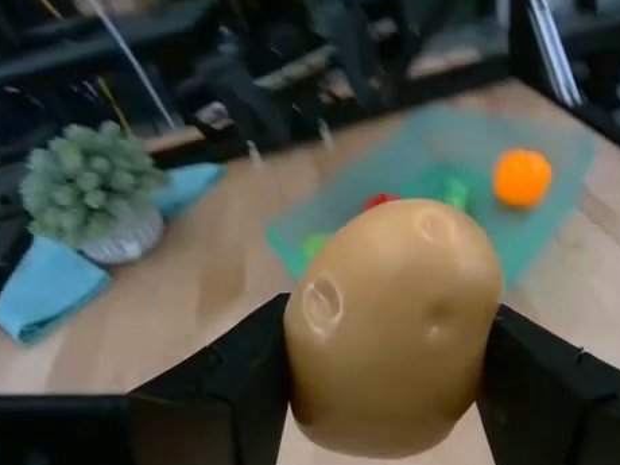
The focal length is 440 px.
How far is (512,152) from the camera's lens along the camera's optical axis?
400 mm

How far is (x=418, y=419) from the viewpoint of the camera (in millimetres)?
83

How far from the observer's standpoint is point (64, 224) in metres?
0.441

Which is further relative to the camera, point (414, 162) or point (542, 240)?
point (414, 162)

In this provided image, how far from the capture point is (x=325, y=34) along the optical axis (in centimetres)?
33.8

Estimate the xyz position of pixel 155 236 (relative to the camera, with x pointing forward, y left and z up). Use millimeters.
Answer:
(520, 179, -5)

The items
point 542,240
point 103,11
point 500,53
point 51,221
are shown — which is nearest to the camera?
point 542,240

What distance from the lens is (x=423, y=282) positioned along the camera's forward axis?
76 millimetres

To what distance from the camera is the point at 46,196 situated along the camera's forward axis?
446 millimetres

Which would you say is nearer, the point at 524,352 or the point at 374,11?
the point at 524,352

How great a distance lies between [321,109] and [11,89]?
697mm

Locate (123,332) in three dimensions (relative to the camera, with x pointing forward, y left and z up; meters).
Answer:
(0.429, 0.178, -0.096)

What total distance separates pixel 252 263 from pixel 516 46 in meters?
0.485

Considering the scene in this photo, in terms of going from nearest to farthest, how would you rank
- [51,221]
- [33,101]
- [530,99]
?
[51,221] → [530,99] → [33,101]

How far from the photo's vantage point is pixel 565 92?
1.779 feet

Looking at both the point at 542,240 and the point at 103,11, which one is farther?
the point at 103,11

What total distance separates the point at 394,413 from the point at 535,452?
25 millimetres

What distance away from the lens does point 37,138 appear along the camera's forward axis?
2.849m

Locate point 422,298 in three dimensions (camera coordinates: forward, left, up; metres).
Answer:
(0.076, -0.020, -0.012)

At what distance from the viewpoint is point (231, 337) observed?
7.8 cm

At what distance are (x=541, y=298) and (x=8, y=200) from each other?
328.8cm

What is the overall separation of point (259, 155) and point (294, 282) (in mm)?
271

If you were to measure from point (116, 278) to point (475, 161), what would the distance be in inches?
16.53
